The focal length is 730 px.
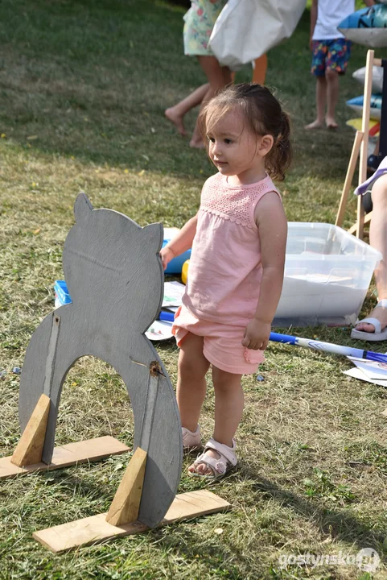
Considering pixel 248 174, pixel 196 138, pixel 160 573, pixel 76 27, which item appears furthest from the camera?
pixel 76 27

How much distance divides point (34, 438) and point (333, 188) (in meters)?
4.37

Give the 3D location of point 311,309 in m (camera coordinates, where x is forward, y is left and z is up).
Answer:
(3.73, -0.61, -0.10)

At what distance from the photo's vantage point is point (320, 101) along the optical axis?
8156 mm

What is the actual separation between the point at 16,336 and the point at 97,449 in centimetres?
99

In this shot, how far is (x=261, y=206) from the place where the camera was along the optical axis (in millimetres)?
2217

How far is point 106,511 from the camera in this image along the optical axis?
215cm

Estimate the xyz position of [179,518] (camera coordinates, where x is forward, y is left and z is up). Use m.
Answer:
(2.10, 0.04, -0.66)

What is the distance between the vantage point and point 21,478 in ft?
7.35

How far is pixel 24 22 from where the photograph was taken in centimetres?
1128

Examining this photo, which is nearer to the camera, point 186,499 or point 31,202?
point 186,499

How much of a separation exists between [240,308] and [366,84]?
277cm

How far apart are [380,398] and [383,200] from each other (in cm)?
127

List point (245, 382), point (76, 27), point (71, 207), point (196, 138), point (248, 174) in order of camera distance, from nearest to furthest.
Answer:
point (248, 174), point (245, 382), point (71, 207), point (196, 138), point (76, 27)

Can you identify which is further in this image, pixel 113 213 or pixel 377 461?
pixel 377 461

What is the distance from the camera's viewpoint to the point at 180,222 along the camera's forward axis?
16.1 feet

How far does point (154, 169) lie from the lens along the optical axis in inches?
242

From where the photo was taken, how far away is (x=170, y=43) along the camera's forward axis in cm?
1197

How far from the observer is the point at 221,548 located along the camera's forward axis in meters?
2.01

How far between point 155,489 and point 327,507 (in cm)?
61

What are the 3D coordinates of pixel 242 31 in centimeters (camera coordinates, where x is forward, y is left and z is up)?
(556, -38, 198)

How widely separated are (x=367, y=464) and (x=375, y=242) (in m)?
1.64

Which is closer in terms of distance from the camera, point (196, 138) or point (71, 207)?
point (71, 207)
